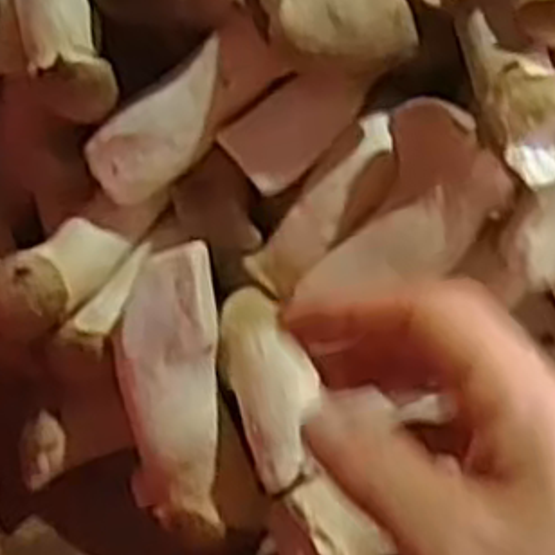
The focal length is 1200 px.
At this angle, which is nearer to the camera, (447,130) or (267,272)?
(447,130)

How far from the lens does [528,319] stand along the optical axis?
48.8cm

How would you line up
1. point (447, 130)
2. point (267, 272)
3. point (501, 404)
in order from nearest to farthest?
point (501, 404), point (447, 130), point (267, 272)

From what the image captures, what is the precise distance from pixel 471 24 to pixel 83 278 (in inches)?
7.11

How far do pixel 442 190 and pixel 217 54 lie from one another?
0.104 m

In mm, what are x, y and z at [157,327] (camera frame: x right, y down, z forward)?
(-44, 18, 456)

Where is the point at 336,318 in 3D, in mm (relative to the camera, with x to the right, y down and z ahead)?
(16, 11, 320)

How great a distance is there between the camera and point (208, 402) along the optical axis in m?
0.471

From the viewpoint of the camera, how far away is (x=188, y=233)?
0.487 metres

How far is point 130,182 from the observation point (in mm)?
475

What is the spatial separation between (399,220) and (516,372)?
6.57 inches

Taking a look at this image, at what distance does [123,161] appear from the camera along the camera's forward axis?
1.547 ft

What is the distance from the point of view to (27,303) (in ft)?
1.540

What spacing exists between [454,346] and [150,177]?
20.9 cm

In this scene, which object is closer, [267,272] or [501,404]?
[501,404]

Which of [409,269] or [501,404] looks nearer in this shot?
[501,404]

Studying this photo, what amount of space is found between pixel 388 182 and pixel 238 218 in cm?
6.4

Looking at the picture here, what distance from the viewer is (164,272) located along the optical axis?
0.451 m

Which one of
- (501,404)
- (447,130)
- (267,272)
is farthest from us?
(267,272)

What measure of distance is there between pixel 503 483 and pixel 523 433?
0.013m

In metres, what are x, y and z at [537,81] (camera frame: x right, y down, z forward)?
(0.093, -0.070, 0.418)

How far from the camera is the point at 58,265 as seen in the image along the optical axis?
0.472 meters

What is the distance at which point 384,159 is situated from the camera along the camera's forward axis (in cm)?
45.8
